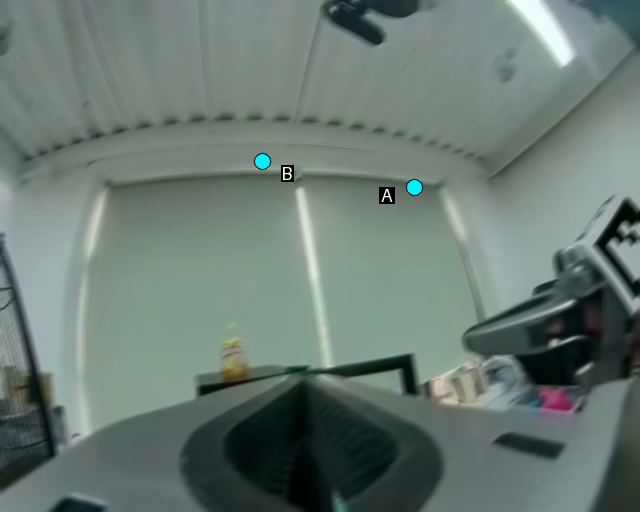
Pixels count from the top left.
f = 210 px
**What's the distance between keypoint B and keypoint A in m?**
around 1.71 metres

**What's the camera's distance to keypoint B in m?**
around 1.80 metres

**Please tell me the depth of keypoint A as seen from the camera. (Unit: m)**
around 2.38 metres

